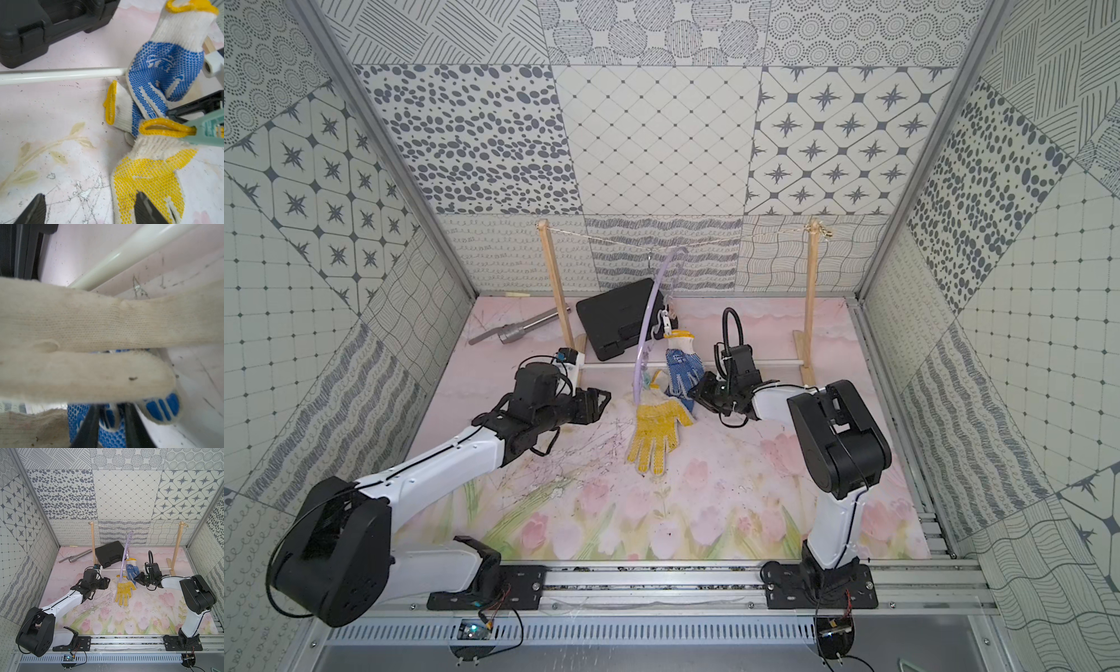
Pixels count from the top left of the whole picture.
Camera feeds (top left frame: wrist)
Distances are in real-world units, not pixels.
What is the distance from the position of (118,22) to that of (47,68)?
0.692 feet

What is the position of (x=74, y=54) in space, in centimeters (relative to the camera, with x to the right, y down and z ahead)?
(-6.6, -9.5, 26.5)

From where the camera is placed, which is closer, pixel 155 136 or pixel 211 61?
pixel 155 136

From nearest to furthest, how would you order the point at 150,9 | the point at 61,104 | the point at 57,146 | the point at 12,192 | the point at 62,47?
1. the point at 12,192
2. the point at 57,146
3. the point at 61,104
4. the point at 62,47
5. the point at 150,9

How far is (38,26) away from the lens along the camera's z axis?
180 millimetres

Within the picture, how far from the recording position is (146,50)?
23.6cm

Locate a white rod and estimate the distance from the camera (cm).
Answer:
[40, 75], 19.5 cm

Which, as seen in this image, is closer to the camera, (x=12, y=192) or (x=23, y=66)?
(x=12, y=192)

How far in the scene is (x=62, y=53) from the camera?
0.253 m

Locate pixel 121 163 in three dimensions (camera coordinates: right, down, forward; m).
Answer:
(0.011, 0.065, 0.211)

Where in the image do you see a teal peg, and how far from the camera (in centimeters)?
[210, 128], 15.2 centimeters

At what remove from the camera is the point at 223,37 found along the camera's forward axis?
60.5cm

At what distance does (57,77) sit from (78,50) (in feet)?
0.282

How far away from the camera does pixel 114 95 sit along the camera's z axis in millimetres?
247

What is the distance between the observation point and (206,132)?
15.1 cm

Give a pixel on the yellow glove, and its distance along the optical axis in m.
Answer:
(147, 185), 0.228 m

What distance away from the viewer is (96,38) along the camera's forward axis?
30.4 cm

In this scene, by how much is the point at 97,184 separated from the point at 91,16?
0.246 m

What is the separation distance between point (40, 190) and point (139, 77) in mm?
216

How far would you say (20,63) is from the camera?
0.645 ft
